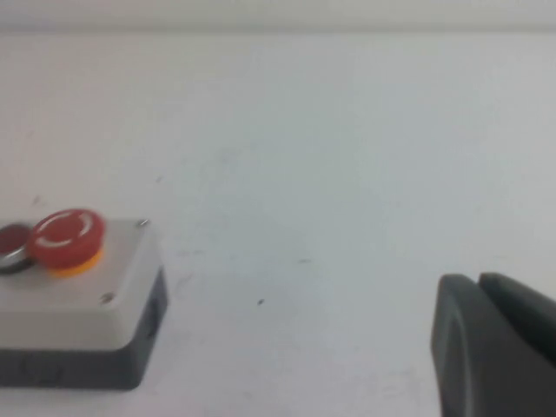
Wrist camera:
Question: How far is the spot at (49, 203) from me, looking through this camera?
(1) 0.451 meters (2) 0.218 meters
Answer: (1)

Question: How far is the spot at (331, 207) from me, looking through this camera?
(1) 0.423 meters (2) 0.765 meters (3) 2.500 meters (4) 1.383 meters
Answer: (1)

Question: How far is the spot at (83, 106) from me, looking through this camera?
(1) 0.271 meters (2) 0.602 meters (3) 0.404 meters
Answer: (2)

Question: How far is the spot at (127, 210) from me, looking through this camera?
(1) 0.436 meters (2) 0.810 meters
Answer: (1)

Question: How far is the spot at (226, 27) from me, looking through this camera?
(1) 0.755 meters (2) 0.385 meters
Answer: (1)

Question: How far is the spot at (393, 195) from me, looking through this camera?
(1) 0.430 meters (2) 0.223 meters
Answer: (1)

Question: What's the depth to the spot at (426, 130)?
(1) 0.297 meters (2) 0.100 meters (3) 0.510 meters (4) 0.172 meters
Answer: (3)

Question: Now find how far the spot at (226, 27) is from the spot at (426, 130).
(1) 0.376 meters (2) 0.248 meters (3) 0.570 meters (4) 0.863 meters
Answer: (1)

